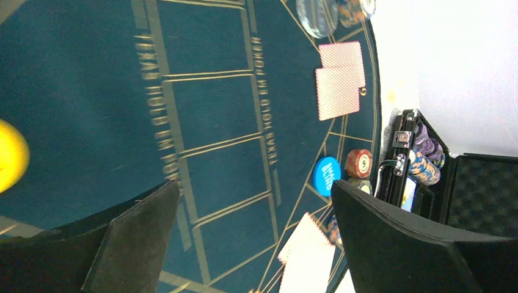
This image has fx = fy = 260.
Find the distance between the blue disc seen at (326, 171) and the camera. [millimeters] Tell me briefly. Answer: 333 mm or so.
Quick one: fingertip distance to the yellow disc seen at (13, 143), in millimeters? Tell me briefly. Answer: 144 mm from the fingertips.
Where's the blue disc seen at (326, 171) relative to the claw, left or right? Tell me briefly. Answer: Going by the photo, right.
